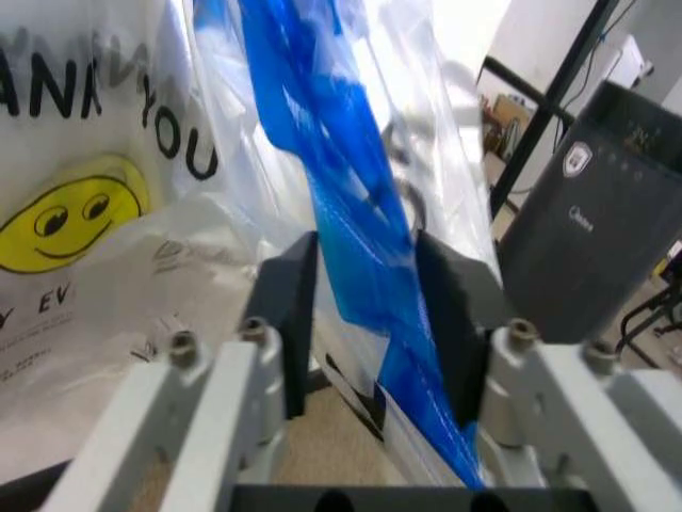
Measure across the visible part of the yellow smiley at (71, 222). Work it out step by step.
Physical size ≈ 4.9 cm
Opposite edges: (49, 190), (89, 248)
Size in pixels = √((89 - 49)² + (248 - 190)²) = 70 px
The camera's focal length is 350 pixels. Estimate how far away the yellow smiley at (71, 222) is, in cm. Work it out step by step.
Distance from the camera = focal length · physical size / size in pixels = 350 · 4.9 / 70 = 24.5 cm
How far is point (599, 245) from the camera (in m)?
0.544
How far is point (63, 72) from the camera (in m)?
0.211
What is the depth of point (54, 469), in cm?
41.5
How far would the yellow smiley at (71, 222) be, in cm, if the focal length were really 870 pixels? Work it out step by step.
Distance from the camera = focal length · physical size / size in pixels = 870 · 4.9 / 70 = 60.9 cm
